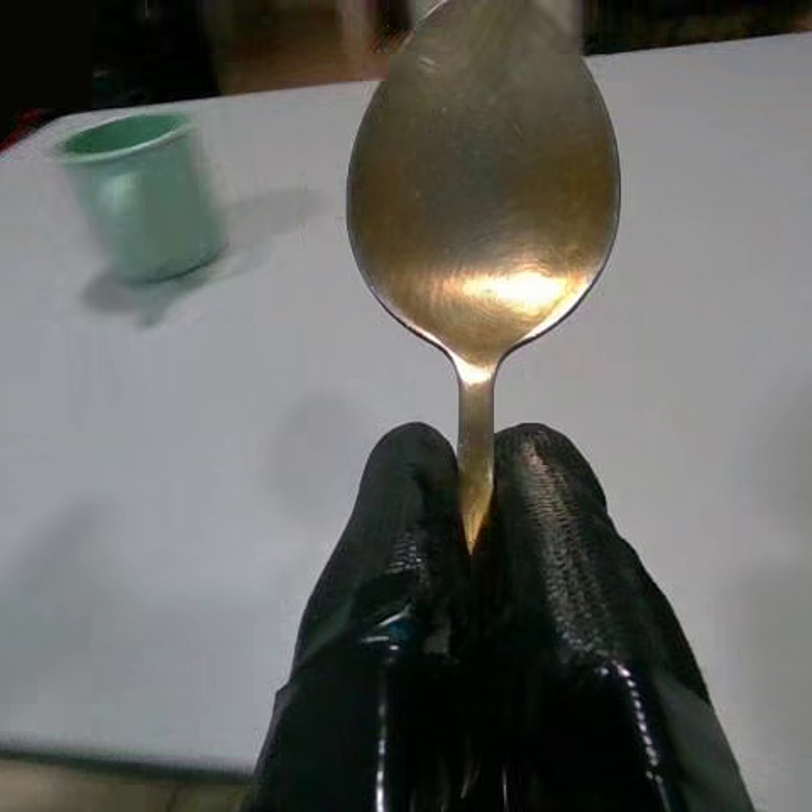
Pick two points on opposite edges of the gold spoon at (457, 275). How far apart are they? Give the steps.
Actual size ≈ 3.9 cm
Edges: (362, 275), (599, 275)
Apparent size = 599 - 362 = 237 px
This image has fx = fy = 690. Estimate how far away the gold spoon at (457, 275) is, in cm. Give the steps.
Depth = focal length · actual size / apparent size = 690 · 3.9 / 237 = 11.4 cm
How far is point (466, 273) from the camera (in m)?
0.113
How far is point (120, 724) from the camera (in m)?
0.197
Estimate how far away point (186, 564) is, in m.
0.240
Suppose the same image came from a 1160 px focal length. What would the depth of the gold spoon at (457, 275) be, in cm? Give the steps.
Depth = focal length · actual size / apparent size = 1160 · 3.9 / 237 = 19.1 cm
